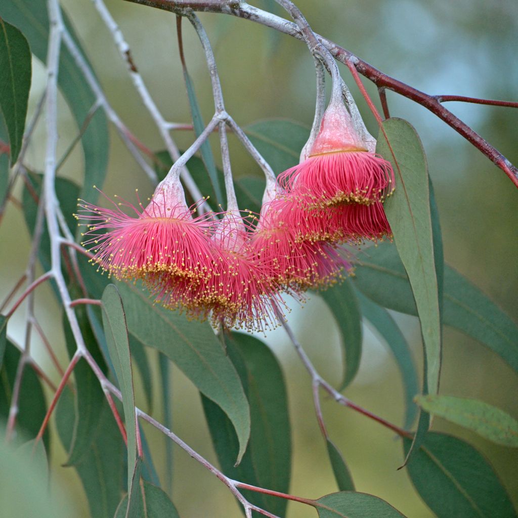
shallower of the narrow lanceolate leaf seen at column 415, row 232 and the red stem seen at column 57, row 395	narrow lanceolate leaf
the hanging flower cluster seen at column 244, row 249 len (mm)	86
the red stem seen at column 57, row 395 longest dimension (mm)	33
